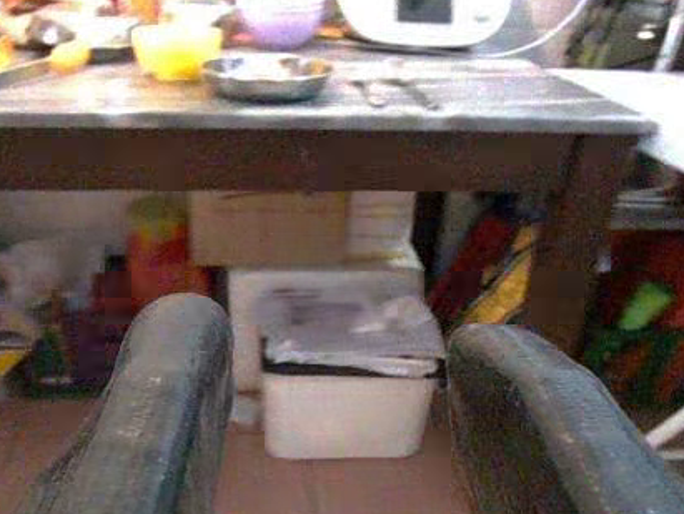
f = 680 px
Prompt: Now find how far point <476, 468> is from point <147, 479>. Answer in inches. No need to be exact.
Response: 2

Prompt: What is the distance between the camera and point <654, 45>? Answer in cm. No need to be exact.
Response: 107

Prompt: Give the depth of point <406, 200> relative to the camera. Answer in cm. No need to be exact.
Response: 126

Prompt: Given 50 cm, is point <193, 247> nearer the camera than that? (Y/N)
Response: N.

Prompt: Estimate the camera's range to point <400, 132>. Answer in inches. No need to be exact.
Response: 29

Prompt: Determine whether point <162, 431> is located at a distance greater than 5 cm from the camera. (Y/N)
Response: Y.

